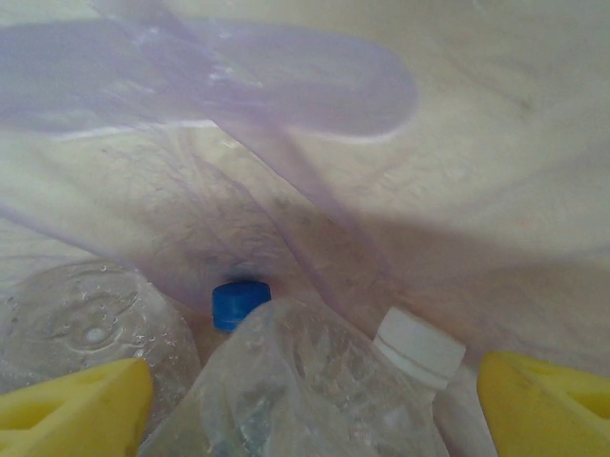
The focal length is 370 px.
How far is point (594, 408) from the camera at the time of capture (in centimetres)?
6.9

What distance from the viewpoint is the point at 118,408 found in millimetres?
80

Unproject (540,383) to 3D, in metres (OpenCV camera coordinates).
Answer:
(0.045, 0.030, 0.071)

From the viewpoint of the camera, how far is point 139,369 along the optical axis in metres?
0.089

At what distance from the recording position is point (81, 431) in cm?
6.7

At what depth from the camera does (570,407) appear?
63mm

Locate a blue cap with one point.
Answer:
(238, 303)

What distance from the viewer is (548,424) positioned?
67mm

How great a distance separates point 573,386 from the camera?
70 mm

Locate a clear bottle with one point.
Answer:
(286,381)

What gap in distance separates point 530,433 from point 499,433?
0.042 ft

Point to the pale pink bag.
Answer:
(286, 143)

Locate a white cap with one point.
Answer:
[419,347]

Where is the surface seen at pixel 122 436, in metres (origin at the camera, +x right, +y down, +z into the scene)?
(-0.041, 0.046, 0.081)

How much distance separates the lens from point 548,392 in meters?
0.068
